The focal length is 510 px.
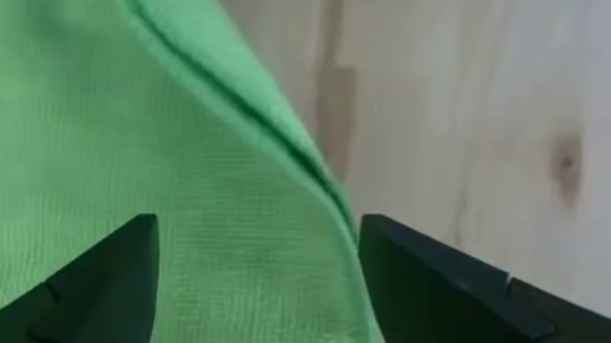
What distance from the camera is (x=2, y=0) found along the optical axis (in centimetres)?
15.4

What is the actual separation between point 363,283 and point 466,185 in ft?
0.141

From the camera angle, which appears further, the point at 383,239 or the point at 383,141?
the point at 383,141

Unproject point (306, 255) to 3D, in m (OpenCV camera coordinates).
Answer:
(0.000, 0.024, 0.151)

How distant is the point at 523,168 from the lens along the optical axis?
0.536 ft

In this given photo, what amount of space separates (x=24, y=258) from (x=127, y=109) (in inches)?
2.18

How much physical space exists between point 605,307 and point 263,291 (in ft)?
0.319

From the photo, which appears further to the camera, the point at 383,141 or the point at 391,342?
the point at 383,141

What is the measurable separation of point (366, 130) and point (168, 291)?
0.076 metres

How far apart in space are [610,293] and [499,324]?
0.112 meters

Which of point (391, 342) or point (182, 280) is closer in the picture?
point (391, 342)

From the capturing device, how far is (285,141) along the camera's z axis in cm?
13.7

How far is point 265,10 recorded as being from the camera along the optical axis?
0.531ft

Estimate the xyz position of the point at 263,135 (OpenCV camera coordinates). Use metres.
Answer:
(-0.011, -0.010, 0.134)

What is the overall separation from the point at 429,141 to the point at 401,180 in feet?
0.048

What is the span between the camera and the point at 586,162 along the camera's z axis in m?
0.165

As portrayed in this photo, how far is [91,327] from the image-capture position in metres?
0.059

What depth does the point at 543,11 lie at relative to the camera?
16.7 centimetres

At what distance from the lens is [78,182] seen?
15.0cm

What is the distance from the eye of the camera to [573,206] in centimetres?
16.3

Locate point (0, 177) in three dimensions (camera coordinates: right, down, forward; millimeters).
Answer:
(-95, 2, 148)
